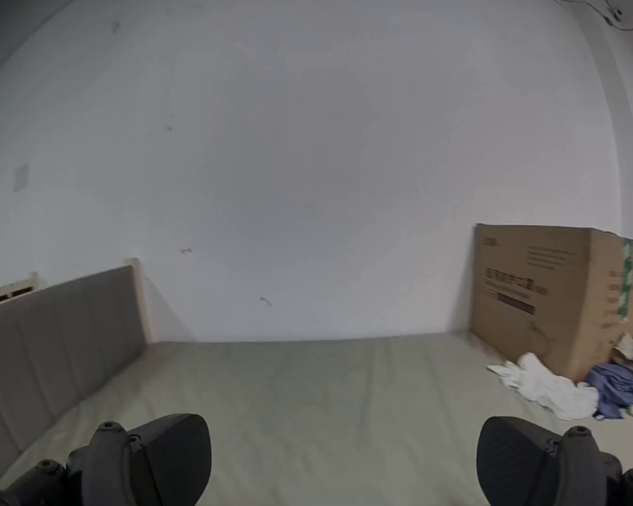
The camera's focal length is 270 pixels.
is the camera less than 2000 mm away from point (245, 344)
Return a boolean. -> True
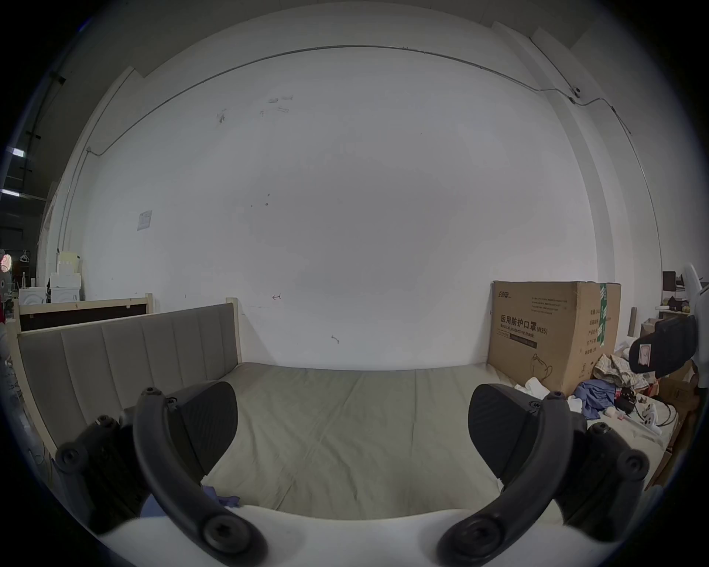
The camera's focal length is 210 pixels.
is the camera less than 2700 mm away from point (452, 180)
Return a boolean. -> True
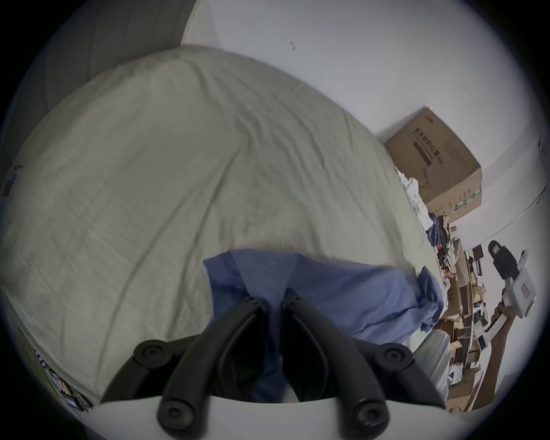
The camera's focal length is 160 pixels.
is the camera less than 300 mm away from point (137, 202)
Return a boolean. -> True
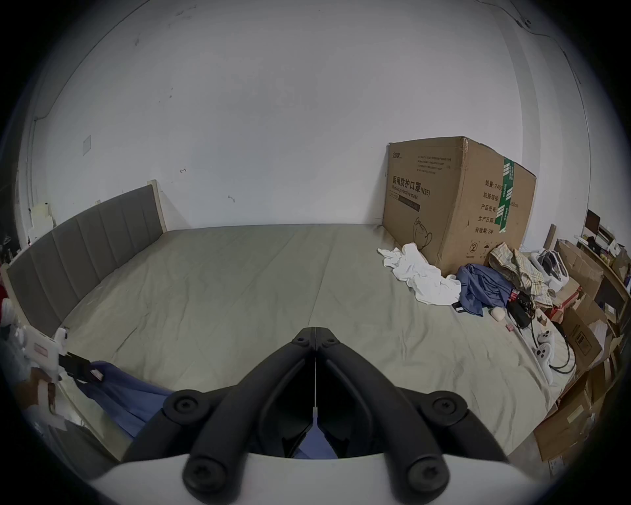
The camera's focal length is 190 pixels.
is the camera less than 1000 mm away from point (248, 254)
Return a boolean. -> True
